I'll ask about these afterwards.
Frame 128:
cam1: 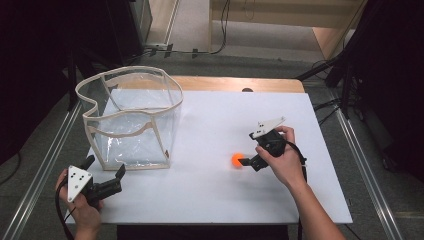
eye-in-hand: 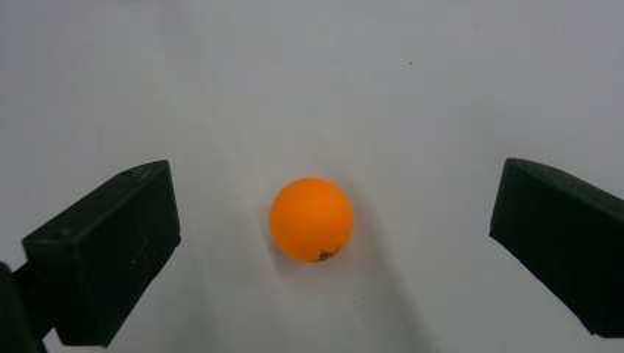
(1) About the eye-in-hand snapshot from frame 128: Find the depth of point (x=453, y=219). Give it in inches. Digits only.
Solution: 6.8
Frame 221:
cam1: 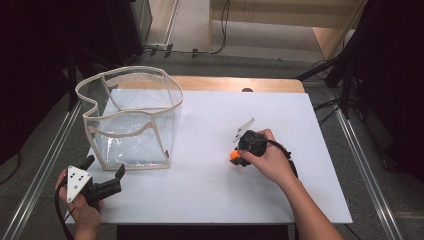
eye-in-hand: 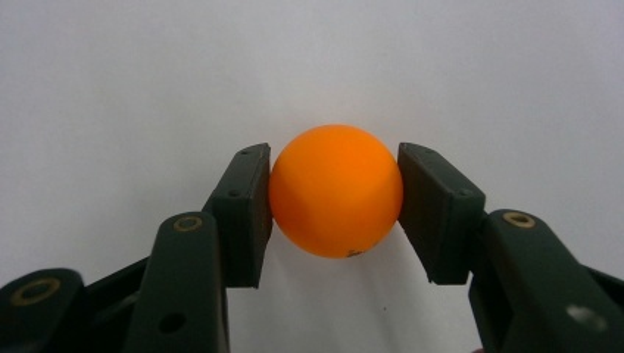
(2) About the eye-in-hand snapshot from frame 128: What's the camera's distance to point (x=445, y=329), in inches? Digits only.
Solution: 6.0
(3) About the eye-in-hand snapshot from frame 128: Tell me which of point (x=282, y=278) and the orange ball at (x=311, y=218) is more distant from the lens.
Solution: point (x=282, y=278)
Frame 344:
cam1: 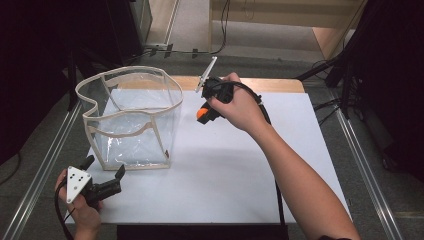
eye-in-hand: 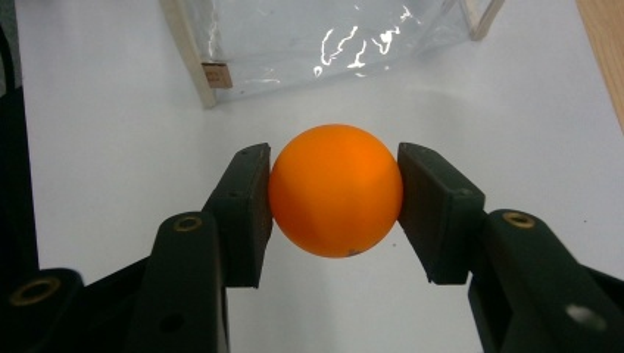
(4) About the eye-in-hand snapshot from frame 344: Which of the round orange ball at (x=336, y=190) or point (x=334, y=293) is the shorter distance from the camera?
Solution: round orange ball at (x=336, y=190)
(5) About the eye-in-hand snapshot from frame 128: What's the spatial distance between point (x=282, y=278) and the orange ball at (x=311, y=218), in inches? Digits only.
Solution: 1.7
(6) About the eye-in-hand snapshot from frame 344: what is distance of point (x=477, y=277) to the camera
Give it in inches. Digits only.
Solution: 2.9
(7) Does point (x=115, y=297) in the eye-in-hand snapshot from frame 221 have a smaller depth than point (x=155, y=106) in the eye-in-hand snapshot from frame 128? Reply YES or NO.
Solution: YES
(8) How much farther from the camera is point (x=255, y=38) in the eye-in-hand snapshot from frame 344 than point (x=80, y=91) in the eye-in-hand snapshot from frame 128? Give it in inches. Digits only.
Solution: 2.8
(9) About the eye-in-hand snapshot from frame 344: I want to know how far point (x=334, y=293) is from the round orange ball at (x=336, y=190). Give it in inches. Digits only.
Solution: 7.5
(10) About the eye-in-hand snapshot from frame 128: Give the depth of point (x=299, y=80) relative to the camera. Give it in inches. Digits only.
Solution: 8.3
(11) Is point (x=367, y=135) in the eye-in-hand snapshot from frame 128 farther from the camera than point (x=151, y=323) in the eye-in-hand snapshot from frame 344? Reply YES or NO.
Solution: YES
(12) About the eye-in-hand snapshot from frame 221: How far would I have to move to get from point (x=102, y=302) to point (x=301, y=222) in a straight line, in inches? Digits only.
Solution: 2.0
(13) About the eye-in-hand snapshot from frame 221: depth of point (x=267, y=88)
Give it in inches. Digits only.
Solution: 5.3
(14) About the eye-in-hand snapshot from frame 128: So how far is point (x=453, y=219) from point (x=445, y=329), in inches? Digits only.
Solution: 2.2
